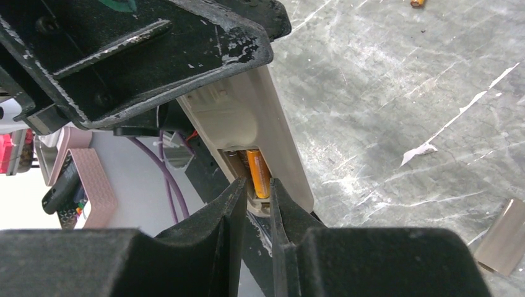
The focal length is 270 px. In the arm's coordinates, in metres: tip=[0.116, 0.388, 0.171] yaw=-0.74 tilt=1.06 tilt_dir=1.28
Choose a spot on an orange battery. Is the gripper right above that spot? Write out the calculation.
Orange battery: pixel (259, 170)
Where the gripper would land: (260, 180)
Offset right in the image ~ 0.001 m
Offset up in the image ~ 0.006 m
Image right, in the arm's axes = (cos(yaw), sin(yaw)) = (cos(-0.74), sin(-0.74)) = (0.738, -0.674)
Image up, in the arm's axes = (-sin(yaw), cos(yaw)) = (0.674, 0.738)
Move = offset right * image right + offset up * image up = 0.001 * (0.738, -0.674) + 0.006 * (0.674, 0.738) = (0.005, 0.004) m
New position = tip + move = (0.116, 0.388) + (0.005, 0.004) = (0.121, 0.392) m
Distance to move = sqrt(0.005**2 + 0.004**2) = 0.006 m
Lined up (within 0.02 m)? 0.006 < 0.02, so yes
